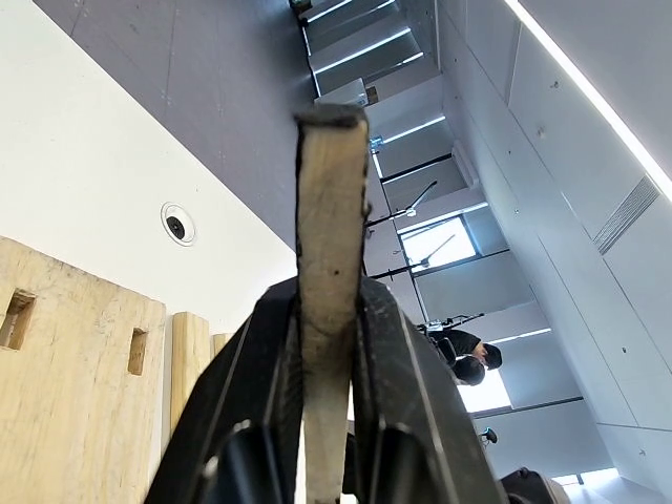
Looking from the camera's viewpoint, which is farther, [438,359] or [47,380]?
[47,380]

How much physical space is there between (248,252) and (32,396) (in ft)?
1.220

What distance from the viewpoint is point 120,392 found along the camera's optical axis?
0.226m

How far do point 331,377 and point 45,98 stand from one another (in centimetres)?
36.7

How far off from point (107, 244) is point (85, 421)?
0.159 metres

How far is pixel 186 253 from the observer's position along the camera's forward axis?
38.7 cm

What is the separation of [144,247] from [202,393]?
321mm

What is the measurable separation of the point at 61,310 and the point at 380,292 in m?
0.230

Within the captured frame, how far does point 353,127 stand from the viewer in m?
0.063

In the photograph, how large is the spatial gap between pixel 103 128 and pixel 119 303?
0.651 ft

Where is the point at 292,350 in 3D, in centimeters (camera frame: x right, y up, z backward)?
(-0.9, -1.8, -6.8)

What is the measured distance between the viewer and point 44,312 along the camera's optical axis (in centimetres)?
19.7

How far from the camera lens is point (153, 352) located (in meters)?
0.272

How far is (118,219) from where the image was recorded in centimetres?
31.0

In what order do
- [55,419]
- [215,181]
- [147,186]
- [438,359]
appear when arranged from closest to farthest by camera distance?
[438,359]
[55,419]
[147,186]
[215,181]

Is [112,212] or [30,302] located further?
[112,212]

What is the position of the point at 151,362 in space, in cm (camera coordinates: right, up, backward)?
(-15.3, -7.9, -26.5)

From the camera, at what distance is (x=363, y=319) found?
6.9cm

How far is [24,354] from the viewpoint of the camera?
0.179m

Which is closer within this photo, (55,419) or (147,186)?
(55,419)

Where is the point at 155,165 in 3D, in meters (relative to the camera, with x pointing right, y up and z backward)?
(-0.216, 0.124, -0.385)

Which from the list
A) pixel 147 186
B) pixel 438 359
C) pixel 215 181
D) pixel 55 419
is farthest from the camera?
pixel 215 181

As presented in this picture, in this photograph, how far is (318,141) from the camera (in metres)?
0.063
